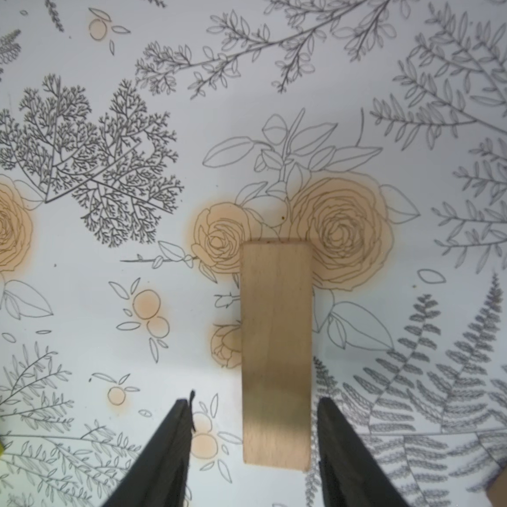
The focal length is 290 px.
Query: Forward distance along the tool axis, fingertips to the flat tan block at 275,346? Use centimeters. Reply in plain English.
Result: Depth-wise, along the approach, the flat tan block at 275,346 lies in front of the fingers by 1.4 cm.
